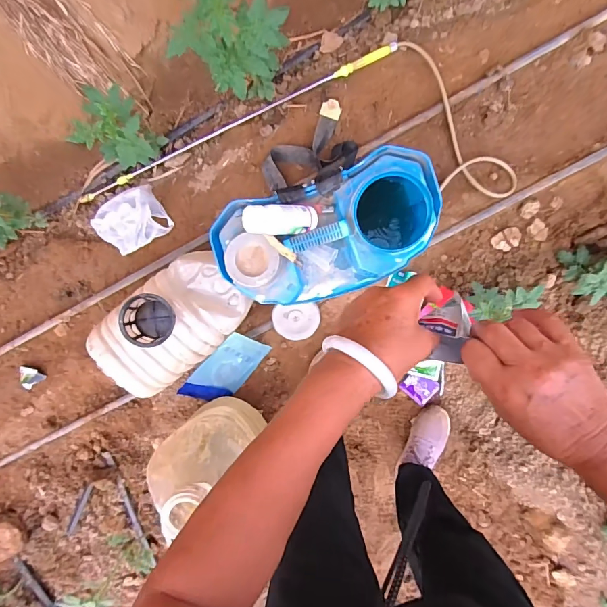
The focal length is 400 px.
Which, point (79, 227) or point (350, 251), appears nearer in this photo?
point (350, 251)

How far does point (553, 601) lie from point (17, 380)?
163.9 cm

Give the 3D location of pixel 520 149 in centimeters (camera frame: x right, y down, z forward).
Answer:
(55.7, -39.4, 103.5)

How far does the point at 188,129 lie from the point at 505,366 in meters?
1.115

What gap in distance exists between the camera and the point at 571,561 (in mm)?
1030

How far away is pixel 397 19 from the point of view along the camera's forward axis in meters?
1.063

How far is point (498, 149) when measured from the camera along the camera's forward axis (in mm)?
1039

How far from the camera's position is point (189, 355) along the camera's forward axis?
3.138 ft

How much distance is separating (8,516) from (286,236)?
123.4 centimetres

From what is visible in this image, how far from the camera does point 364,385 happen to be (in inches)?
12.75

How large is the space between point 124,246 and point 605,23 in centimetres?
132.6

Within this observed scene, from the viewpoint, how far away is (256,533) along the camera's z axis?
28.8cm

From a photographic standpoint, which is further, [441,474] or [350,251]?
[441,474]

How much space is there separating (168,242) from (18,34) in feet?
1.828

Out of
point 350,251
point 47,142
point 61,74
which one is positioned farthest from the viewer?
point 47,142

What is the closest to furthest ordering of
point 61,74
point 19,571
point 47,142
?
point 61,74 → point 47,142 → point 19,571

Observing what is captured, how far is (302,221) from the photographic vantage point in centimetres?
63.7

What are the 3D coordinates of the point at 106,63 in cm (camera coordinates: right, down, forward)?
(-49.5, -60.2, 101.5)

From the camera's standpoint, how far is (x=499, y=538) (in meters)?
1.089

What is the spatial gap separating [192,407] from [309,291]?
65.5 centimetres

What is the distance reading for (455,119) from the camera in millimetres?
1027

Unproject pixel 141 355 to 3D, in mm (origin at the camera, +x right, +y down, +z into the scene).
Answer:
(-379, 123, 944)

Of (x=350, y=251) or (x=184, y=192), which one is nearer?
(x=350, y=251)
